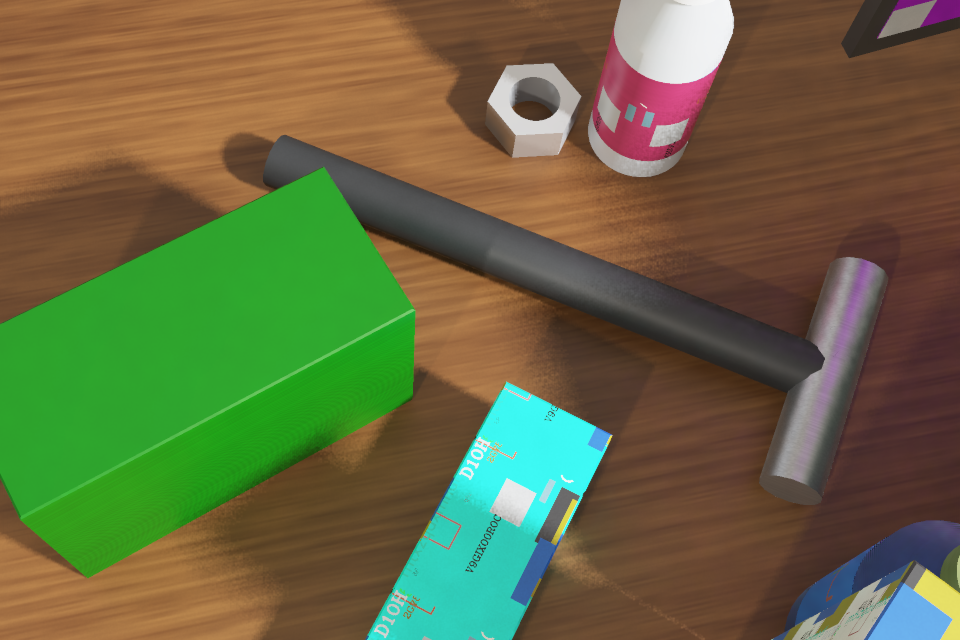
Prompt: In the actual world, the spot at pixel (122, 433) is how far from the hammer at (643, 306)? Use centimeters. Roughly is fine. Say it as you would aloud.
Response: twenty-three centimetres

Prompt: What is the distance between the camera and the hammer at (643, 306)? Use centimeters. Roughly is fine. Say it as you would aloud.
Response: fifty-four centimetres

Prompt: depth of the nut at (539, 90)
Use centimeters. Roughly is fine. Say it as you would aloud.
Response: fifty-nine centimetres

